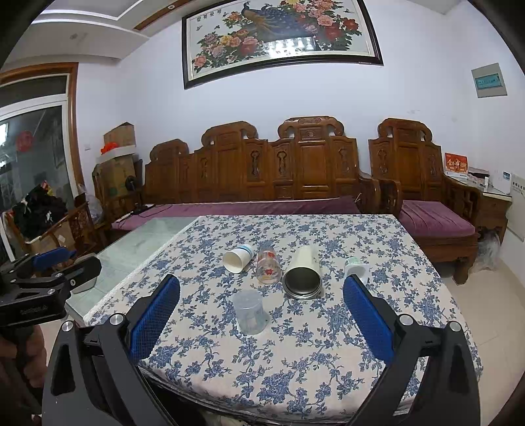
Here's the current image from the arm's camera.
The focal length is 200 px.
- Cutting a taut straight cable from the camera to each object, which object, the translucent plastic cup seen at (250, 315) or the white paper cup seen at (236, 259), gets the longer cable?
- The white paper cup
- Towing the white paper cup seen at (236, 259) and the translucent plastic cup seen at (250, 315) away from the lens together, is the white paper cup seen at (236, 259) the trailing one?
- No
